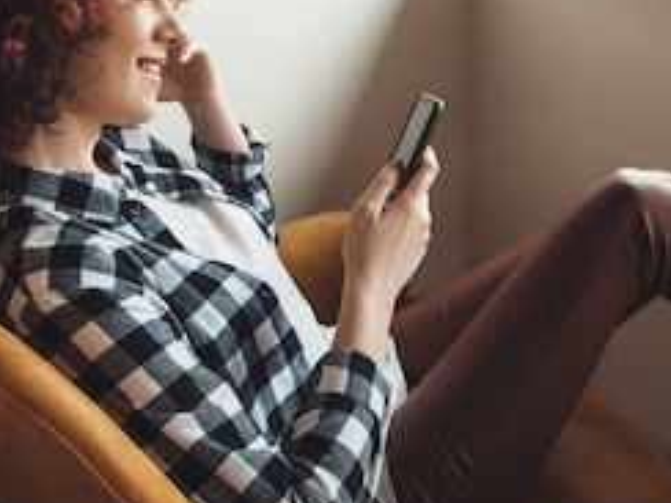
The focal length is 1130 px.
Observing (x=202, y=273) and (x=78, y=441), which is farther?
(x=202, y=273)

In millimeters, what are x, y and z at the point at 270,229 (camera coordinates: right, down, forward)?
(-73, -26, 1337)

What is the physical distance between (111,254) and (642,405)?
1.11m

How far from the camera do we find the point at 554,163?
1.79 m

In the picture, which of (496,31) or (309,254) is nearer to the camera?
(309,254)

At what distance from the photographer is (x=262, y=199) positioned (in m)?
1.34

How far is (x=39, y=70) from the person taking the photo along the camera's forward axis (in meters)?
1.02

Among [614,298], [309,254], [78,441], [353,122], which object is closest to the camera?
[78,441]

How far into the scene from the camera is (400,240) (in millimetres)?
1135

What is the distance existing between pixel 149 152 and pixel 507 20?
28.4 inches

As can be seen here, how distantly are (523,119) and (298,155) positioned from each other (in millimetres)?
408

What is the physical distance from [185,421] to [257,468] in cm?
7

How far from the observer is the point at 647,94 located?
1607 mm

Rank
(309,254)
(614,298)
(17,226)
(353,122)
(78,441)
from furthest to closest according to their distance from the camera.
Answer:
(353,122) → (309,254) → (614,298) → (17,226) → (78,441)

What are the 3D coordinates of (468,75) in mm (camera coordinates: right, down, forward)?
(221, -290, 1848)

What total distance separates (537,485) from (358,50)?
0.69 metres

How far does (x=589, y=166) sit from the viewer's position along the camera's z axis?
1733 mm

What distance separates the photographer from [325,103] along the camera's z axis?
1.62 metres

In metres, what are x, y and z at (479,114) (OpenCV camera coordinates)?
(0.24, -0.23, 1.87)

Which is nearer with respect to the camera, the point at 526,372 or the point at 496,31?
the point at 526,372

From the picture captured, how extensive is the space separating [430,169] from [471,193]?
2.56 ft

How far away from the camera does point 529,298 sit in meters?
1.19

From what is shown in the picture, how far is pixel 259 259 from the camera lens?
1.23m
